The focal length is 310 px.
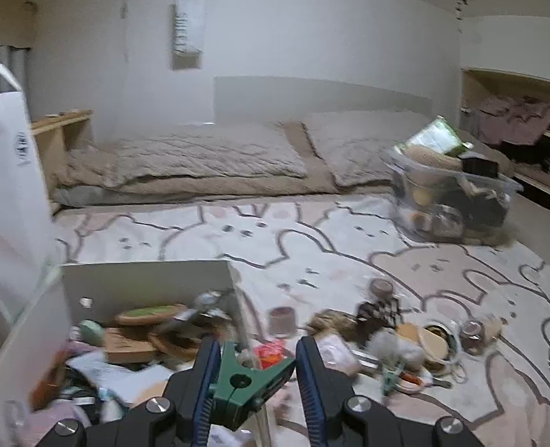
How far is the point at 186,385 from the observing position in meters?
0.080

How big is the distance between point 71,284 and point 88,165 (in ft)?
2.235

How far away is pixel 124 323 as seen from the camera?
0.345 metres

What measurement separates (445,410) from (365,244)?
467 mm

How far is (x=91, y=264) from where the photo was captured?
1.267ft

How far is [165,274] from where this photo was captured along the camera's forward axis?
419 millimetres

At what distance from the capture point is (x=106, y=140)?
123.5 centimetres

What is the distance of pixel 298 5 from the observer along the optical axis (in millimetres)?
1172

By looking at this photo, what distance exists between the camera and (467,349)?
0.394 meters

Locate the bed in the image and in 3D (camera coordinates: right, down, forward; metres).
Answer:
(511, 376), at (0.373, 0.214, 0.331)

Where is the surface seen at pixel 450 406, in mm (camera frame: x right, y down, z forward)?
(236, 226, 303)

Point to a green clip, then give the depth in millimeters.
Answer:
[246, 388], 94 millimeters

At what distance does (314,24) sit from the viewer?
123.0 centimetres

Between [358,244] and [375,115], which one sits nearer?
[358,244]

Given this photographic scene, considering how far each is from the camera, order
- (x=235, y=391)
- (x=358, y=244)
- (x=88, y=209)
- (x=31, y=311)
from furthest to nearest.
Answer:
(x=88, y=209) > (x=358, y=244) > (x=31, y=311) > (x=235, y=391)

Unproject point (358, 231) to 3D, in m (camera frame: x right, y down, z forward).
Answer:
(0.217, 0.017, 0.788)

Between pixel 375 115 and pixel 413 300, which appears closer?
pixel 413 300

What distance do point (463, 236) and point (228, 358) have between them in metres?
0.852

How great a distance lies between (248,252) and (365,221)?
364 millimetres
